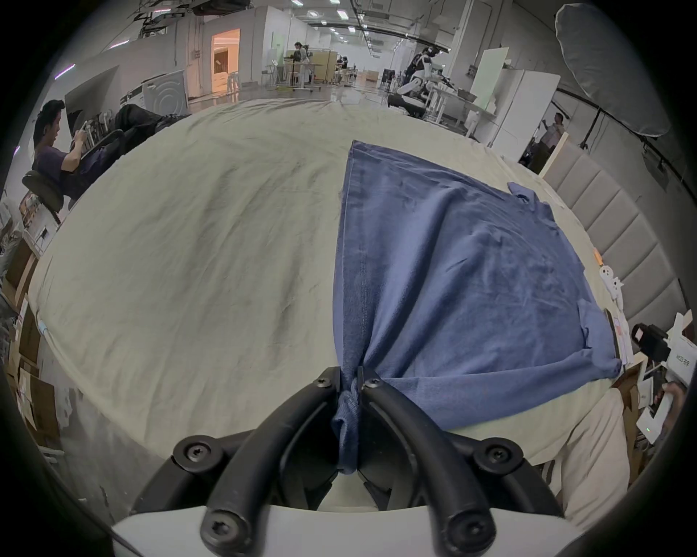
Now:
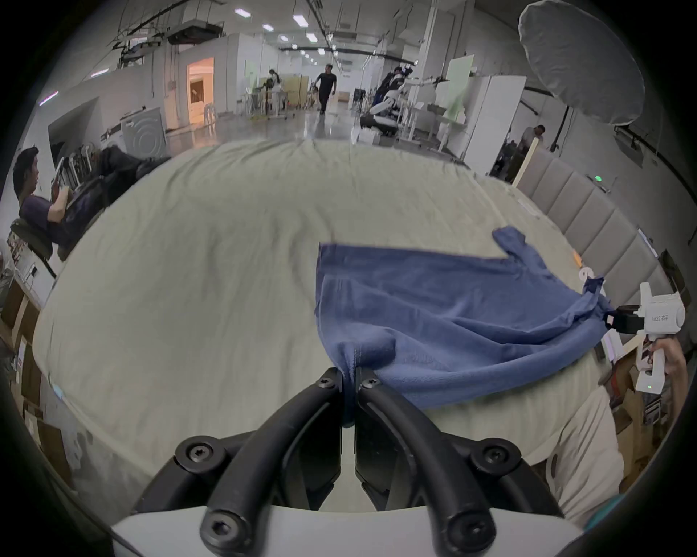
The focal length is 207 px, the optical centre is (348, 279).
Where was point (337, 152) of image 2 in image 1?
[365, 113]
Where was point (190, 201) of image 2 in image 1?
[209, 140]
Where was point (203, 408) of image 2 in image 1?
[178, 330]
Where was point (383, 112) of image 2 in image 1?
[411, 93]
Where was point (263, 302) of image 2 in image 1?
[274, 219]
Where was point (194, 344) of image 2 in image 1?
[186, 258]
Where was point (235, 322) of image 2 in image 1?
[238, 237]
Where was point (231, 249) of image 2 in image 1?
[246, 174]
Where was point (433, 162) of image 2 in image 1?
[462, 138]
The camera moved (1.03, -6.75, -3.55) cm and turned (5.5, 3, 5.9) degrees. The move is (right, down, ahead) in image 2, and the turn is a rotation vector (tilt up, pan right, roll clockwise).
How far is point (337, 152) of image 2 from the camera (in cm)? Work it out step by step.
Match in image 1: (365, 113)
Lens distortion: too large to triangulate
Estimated depth ≈ 69.7 cm
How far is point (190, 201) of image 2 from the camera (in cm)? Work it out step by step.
Match in image 1: (209, 140)
Lens distortion: too large to triangulate
Estimated depth ≈ 38.9 cm
